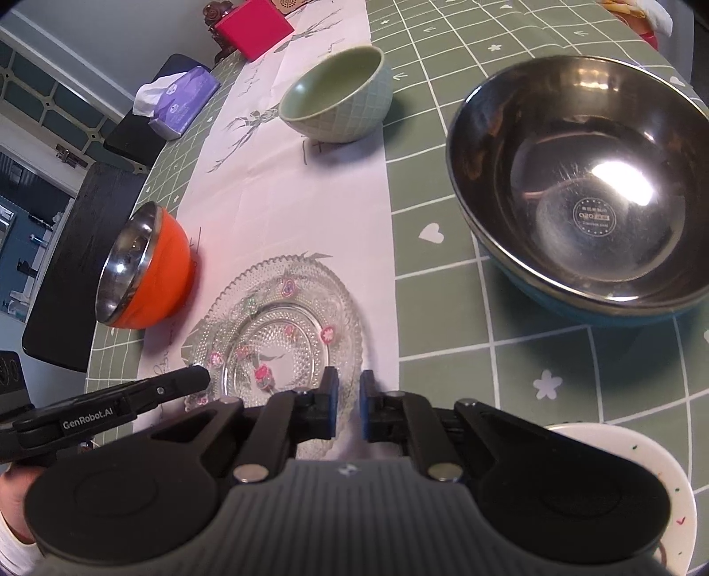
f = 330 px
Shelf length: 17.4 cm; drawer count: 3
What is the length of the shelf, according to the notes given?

The shelf is 17.4 cm long.

Guess how far the pink box at pixel [253, 29] is from the lens.

Roughly 48.5 cm

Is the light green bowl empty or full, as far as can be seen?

It looks empty

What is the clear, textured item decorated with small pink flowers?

A glass plate

Along the viewing direction, how far away is the tissue pack at pixel [181, 101]?

Roughly 52.3 cm

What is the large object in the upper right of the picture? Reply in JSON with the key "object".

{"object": "metal-lined bowl"}

